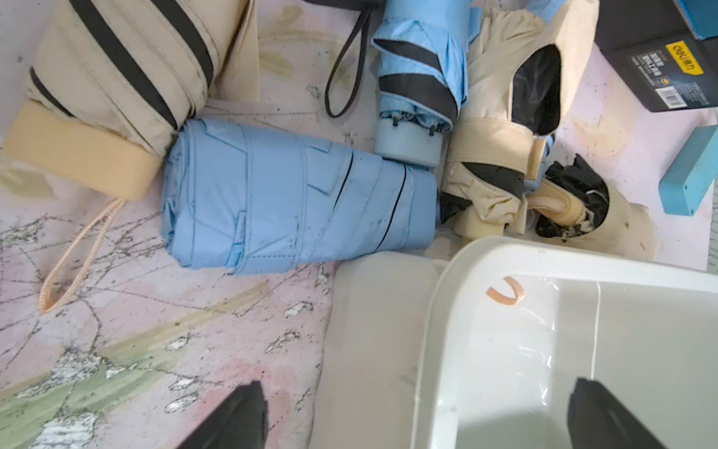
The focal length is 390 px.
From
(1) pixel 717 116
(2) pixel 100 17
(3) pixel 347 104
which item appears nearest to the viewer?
(2) pixel 100 17

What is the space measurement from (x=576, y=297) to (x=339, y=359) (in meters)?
0.250

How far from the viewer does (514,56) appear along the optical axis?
252 millimetres

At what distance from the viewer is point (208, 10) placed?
18.2 centimetres

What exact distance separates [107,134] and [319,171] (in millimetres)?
93

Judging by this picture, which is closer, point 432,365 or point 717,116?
point 432,365

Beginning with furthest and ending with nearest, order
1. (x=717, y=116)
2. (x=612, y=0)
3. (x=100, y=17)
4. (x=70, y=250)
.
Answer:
(x=717, y=116)
(x=612, y=0)
(x=70, y=250)
(x=100, y=17)

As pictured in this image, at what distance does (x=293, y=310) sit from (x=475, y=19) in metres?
0.228

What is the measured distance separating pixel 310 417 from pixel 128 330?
0.119 m

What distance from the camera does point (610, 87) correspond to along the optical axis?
1.346 feet

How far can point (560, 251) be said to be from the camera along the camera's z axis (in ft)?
0.513

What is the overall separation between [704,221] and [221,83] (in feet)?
2.291

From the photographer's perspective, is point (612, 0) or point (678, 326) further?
point (612, 0)

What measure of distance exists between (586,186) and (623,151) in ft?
0.550

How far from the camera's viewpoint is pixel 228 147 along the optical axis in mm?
200

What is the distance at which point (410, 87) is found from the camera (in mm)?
240

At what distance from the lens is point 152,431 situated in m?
0.236

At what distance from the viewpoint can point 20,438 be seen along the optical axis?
21.3 cm

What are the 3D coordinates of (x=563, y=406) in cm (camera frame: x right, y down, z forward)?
(19.4, 16.0, 36.6)

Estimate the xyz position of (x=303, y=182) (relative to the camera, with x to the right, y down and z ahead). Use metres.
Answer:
(-0.028, -0.022, 0.215)

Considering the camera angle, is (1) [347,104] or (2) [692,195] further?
(2) [692,195]

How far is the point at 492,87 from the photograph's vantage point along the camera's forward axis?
0.259m

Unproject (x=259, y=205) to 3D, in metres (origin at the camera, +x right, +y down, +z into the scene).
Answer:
(-0.048, -0.010, 0.205)
